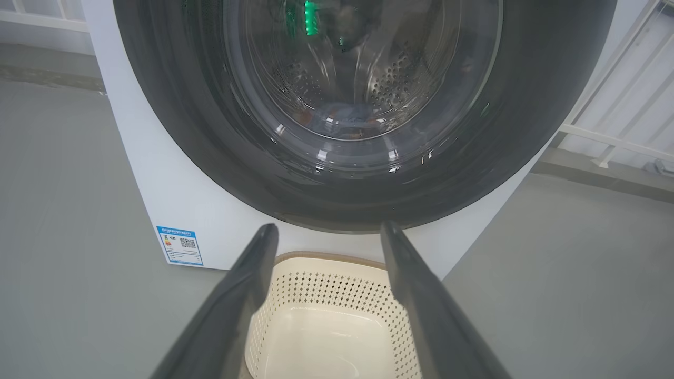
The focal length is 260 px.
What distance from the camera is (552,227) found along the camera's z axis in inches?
33.59

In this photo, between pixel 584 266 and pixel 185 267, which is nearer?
pixel 185 267

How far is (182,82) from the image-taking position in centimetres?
27.3

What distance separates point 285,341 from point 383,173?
362 mm

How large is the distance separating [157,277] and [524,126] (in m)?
0.657

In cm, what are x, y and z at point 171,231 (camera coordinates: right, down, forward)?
(-28.8, 8.6, 44.8)

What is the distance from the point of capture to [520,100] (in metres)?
0.276

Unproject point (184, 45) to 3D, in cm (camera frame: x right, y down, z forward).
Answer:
(-15.6, -14.1, 26.1)

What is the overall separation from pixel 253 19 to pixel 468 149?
292 millimetres

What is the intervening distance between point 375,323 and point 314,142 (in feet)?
1.298

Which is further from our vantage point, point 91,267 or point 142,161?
point 91,267

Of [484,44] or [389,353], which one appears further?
[389,353]

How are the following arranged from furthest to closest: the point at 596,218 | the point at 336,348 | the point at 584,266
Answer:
the point at 596,218 > the point at 584,266 > the point at 336,348

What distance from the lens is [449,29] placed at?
0.899 feet

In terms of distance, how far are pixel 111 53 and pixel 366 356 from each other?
59.3 centimetres

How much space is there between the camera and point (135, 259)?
0.522 m

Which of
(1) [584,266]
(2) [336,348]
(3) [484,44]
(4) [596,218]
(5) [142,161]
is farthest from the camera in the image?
(4) [596,218]

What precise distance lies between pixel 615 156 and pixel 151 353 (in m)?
1.744

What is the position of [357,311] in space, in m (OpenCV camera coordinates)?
(0.045, 0.266, 0.529)

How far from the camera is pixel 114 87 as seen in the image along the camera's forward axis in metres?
0.296

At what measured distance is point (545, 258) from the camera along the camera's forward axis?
73.4 cm

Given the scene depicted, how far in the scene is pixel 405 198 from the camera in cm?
35.1

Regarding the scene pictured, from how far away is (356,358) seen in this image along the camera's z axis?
47.2 centimetres
